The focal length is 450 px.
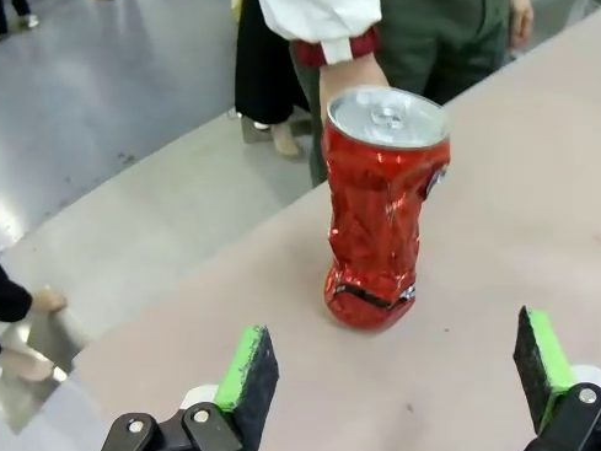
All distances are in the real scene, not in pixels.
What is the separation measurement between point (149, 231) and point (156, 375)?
1.168 meters

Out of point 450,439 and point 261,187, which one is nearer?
point 450,439

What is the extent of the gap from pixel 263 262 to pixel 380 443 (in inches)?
4.95

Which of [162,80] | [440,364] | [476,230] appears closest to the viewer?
[440,364]

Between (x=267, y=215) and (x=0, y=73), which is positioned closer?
(x=267, y=215)

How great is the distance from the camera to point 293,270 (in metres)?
0.267

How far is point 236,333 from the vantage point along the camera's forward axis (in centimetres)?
24.2

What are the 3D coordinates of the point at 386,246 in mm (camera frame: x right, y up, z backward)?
(38, -9, -193)

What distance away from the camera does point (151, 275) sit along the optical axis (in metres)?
1.234

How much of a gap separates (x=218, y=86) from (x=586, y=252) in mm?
1677

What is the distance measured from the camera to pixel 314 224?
286mm

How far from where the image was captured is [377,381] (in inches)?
8.84

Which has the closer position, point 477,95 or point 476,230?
point 476,230

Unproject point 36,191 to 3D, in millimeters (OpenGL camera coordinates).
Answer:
(-964, 118, -1425)

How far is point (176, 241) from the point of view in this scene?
130.6cm

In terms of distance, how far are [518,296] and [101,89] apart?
1.924 meters

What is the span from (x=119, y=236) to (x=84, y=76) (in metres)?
0.984

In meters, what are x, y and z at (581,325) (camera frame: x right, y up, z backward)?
(0.177, -0.064, -0.237)

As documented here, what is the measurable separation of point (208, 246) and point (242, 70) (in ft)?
1.765

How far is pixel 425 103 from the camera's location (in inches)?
7.23

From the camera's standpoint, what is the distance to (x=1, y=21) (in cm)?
201.4

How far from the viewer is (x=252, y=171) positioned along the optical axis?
146.5 centimetres

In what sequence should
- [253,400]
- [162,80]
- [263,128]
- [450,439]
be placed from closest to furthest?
[253,400], [450,439], [263,128], [162,80]
